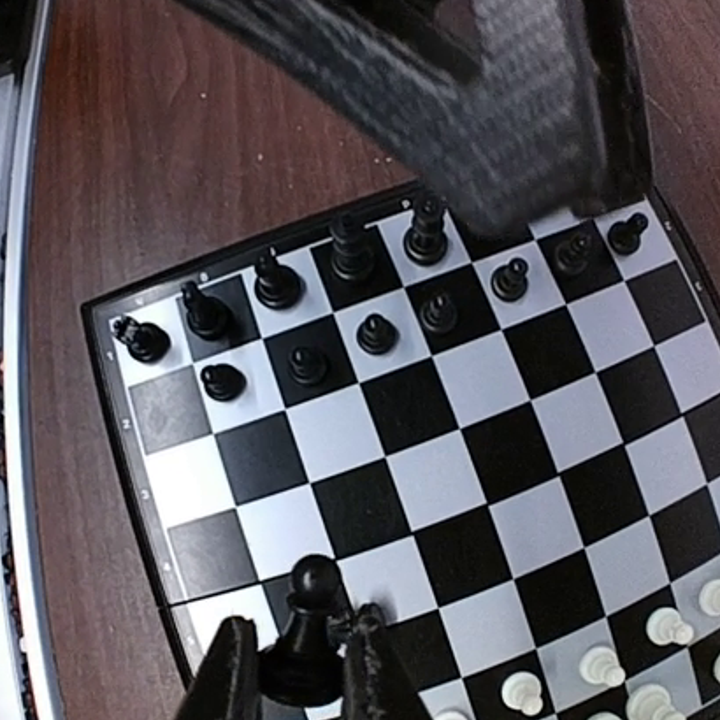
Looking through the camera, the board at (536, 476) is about 21.7 centimeters away.
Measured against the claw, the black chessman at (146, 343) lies left.
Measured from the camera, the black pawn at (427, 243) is 24.4 centimeters away.
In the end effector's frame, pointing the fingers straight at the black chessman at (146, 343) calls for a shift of 6.4 centimeters left and 2.1 centimeters down.
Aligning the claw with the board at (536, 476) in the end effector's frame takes 9.4 centimeters right and 5.6 centimeters down.
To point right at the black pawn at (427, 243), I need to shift 5.4 centimeters right and 1.9 centimeters up.
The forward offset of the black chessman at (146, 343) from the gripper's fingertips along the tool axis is 16.1 centimeters.
